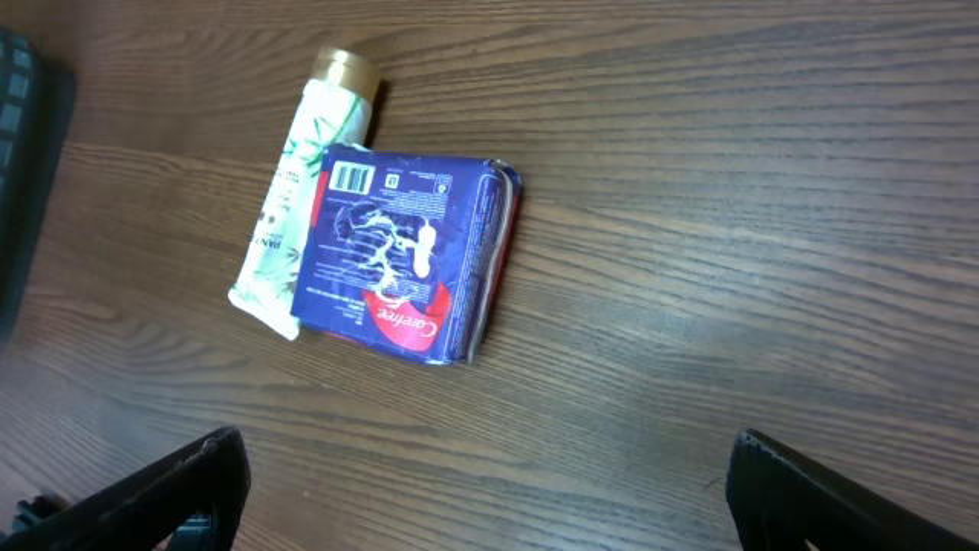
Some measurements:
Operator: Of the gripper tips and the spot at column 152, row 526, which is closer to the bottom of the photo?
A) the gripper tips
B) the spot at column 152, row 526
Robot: B) the spot at column 152, row 526
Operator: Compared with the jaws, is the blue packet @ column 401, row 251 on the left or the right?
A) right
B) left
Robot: B) left
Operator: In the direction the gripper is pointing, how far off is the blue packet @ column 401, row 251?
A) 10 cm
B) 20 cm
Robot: B) 20 cm
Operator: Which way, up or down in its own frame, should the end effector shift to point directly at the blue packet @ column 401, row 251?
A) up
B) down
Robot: B) down
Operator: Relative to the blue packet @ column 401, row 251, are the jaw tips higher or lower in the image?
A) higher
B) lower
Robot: B) lower
